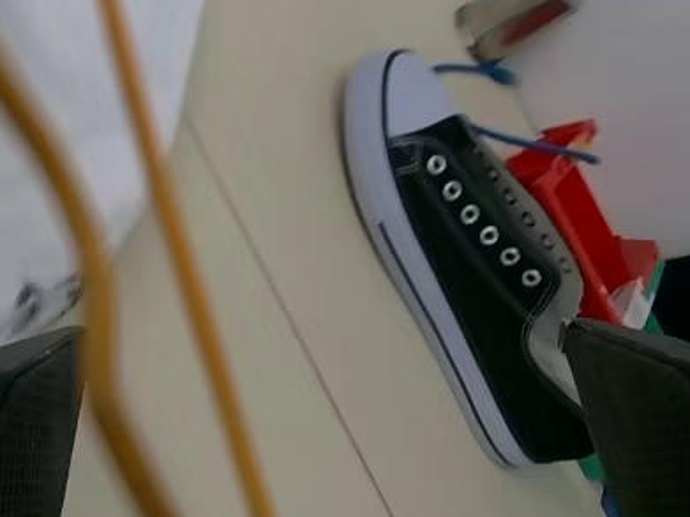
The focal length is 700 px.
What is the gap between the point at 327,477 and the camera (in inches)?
13.03

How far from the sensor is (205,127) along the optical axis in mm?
333

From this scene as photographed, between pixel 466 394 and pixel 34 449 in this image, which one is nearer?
pixel 34 449

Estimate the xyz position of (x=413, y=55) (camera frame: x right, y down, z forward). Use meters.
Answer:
(0.040, -0.122, 0.430)

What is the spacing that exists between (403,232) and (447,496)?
6.02 inches

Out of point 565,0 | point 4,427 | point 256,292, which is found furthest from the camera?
point 565,0

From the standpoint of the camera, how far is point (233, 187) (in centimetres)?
33.7

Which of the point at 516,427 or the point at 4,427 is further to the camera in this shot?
the point at 516,427

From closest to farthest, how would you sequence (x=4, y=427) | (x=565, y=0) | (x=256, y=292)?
(x=4, y=427)
(x=256, y=292)
(x=565, y=0)

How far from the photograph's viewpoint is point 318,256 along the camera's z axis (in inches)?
14.78

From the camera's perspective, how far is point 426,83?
42.6 cm

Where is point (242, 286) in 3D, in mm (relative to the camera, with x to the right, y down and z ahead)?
(-48, 13, 323)

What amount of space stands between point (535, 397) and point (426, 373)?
69 mm

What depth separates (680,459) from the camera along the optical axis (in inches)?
3.09

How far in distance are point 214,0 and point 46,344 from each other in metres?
0.318

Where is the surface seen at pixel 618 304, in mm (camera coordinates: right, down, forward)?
(185, 32, 499)

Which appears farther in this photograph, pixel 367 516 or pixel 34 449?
pixel 367 516

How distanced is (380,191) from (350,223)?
25mm

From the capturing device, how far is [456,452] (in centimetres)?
42.3

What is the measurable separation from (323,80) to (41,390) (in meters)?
0.374

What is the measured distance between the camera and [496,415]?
1.417ft

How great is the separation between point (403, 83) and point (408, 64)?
16 millimetres

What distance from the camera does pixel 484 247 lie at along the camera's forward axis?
42.5cm
